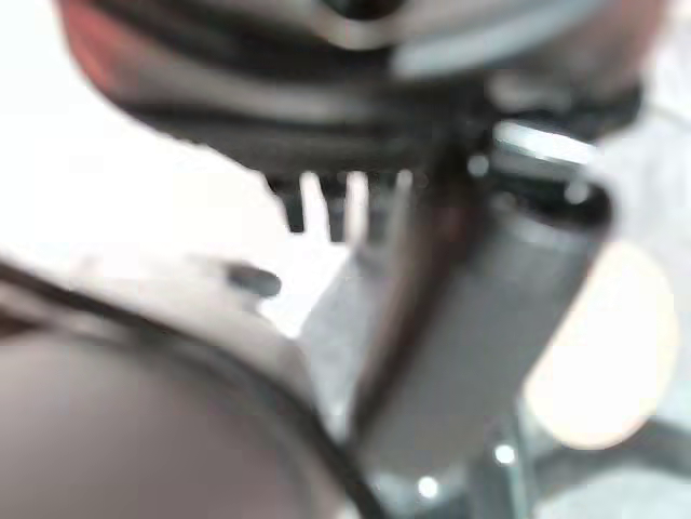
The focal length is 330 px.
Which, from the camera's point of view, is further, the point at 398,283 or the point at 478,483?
the point at 478,483

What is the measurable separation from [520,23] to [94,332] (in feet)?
0.305

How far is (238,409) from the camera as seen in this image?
0.226 ft

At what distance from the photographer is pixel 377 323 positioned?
0.077 metres

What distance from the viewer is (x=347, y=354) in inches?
9.69

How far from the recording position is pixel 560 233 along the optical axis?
0.046 m

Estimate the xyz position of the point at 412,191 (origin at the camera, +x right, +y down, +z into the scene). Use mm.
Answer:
(11, -17, 69)

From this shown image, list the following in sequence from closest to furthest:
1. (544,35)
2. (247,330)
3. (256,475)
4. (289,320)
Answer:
(544,35), (256,475), (247,330), (289,320)

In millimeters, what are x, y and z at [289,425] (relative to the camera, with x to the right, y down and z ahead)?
(-16, 33, 73)

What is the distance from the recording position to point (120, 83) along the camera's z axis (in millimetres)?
49

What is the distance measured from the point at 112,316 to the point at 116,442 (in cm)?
3.2

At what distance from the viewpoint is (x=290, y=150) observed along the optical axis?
0.062 meters

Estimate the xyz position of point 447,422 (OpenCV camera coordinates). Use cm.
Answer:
(2.1, 3.5, 7.9)

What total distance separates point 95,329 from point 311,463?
0.182 ft

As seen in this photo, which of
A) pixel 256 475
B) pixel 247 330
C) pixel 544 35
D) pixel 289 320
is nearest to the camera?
pixel 544 35

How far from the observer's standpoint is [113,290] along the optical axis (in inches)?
3.20

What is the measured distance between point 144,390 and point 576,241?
0.079m

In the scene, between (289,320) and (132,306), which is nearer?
(132,306)

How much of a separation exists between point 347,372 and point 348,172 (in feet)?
0.663

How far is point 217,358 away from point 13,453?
1.32 inches

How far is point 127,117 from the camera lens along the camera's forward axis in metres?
0.055

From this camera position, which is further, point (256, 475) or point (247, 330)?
point (247, 330)

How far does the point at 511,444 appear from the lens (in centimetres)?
27.9
